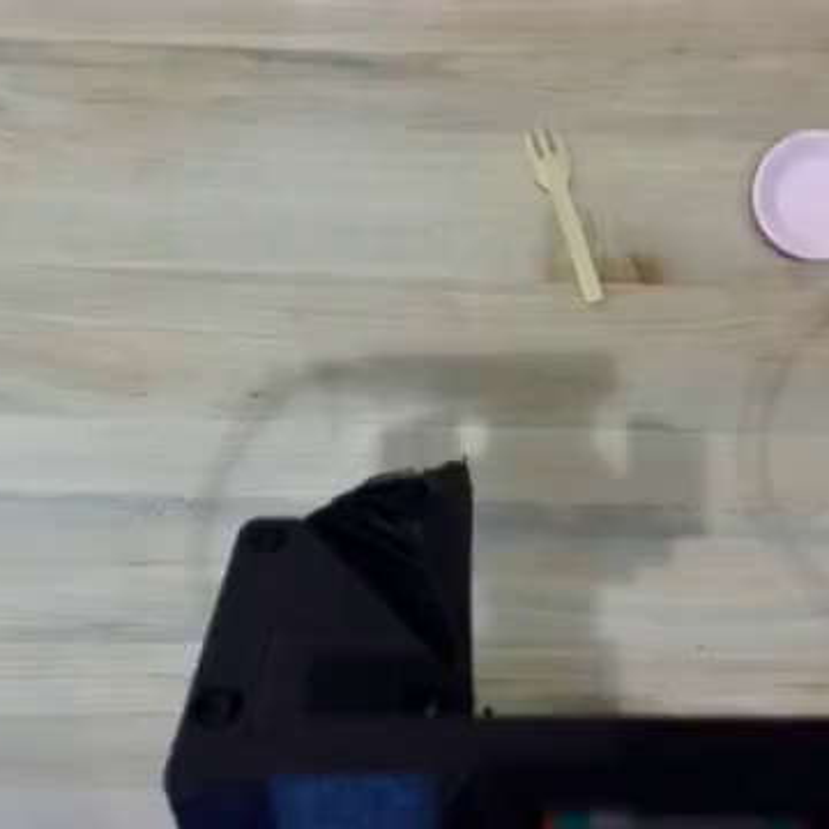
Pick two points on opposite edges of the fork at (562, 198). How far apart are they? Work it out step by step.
Real size ≈ 11.2 cm
Edge pixels: (541, 129), (595, 303)
Size in the image = √((595 - 541)² + (303 - 129)²) = 182 px
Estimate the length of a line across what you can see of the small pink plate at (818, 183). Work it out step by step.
Real size ≈ 7.8 cm
Edge pixels: (818, 130), (818, 259)
Size in the image = 259 - 130 = 129 px
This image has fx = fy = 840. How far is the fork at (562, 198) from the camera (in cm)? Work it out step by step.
Depth = focal length × real size / size in the image = 840 × 11.2 / 182 = 51.7 cm
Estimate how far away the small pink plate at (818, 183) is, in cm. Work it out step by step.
Depth = focal length × real size / size in the image = 840 × 7.8 / 129 = 50.8 cm
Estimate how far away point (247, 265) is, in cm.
51.1
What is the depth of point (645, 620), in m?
0.52
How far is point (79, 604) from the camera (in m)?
0.51
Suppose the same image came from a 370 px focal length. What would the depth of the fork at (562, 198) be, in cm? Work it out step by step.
Depth = focal length × real size / size in the image = 370 × 11.2 / 182 = 22.8 cm
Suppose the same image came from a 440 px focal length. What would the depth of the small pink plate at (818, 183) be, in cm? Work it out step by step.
Depth = focal length × real size / size in the image = 440 × 7.8 / 129 = 26.6 cm
